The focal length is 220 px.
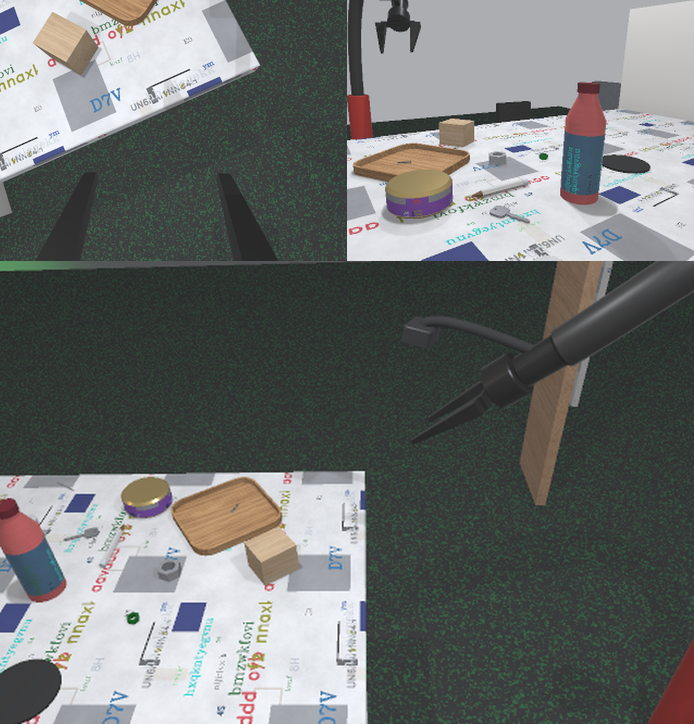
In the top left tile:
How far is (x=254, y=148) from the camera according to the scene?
3.824ft

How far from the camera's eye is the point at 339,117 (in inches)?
46.58

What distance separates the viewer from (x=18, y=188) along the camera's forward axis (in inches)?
44.90

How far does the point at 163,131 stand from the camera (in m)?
1.18

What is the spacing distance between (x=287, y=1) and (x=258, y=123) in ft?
2.25

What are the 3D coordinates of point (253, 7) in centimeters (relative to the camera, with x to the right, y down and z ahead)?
(43.0, -66.9, 125.5)

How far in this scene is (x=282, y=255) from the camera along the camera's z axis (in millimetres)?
1106

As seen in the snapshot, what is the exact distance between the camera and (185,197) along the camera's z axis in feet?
3.73

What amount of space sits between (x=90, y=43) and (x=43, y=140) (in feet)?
0.56

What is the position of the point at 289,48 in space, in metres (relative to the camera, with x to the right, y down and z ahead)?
(0.602, -0.427, 1.226)

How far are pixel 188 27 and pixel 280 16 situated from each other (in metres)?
1.14

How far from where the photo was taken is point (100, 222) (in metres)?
1.12

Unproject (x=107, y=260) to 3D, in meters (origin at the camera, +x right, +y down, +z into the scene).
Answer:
(-0.340, 0.664, 1.099)

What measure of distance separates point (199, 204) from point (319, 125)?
717 mm

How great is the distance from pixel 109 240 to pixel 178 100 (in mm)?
1038

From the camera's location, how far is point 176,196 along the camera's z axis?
1.14 metres

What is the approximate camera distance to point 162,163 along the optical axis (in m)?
1.16
